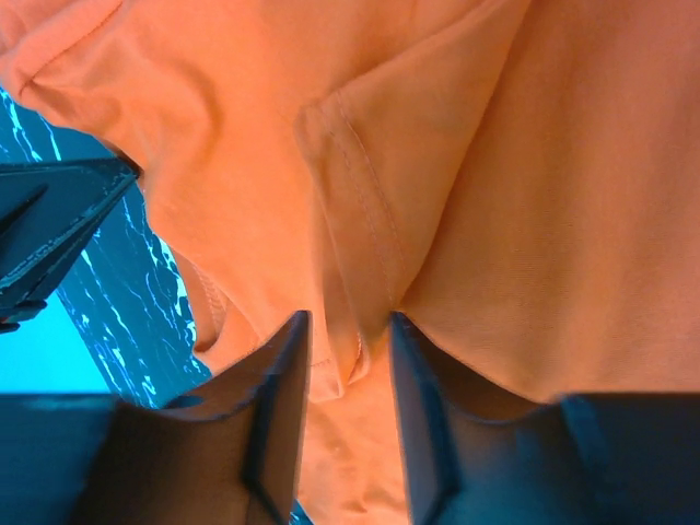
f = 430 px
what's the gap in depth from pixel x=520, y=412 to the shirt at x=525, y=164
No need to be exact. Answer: 42 mm
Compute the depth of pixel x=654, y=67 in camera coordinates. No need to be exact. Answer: 87 mm
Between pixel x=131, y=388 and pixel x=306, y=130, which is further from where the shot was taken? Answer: pixel x=131, y=388
